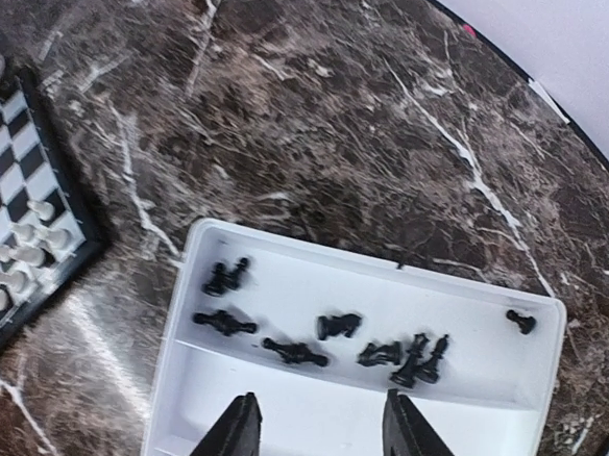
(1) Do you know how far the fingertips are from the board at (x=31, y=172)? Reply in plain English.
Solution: From the fingertips, the distance to the board at (x=31, y=172) comes to 33.5 cm.
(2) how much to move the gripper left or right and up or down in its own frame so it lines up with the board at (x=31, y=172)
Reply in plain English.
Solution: To center the board at (x=31, y=172) on the tool axis, the gripper moves 27.2 cm to the left and 2.6 cm up.
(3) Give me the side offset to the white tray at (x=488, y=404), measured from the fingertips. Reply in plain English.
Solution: With respect to the gripper tips, the lateral displacement of the white tray at (x=488, y=404) is 12.8 cm to the right.
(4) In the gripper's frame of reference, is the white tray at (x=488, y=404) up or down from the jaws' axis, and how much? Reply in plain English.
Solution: Seen from the wrist camera, the white tray at (x=488, y=404) sits off the gripper axis vertically, at 13.1 cm down.
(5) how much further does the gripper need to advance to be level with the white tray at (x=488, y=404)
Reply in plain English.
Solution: The axial distance from the jaws to the white tray at (x=488, y=404) is 8.9 cm.
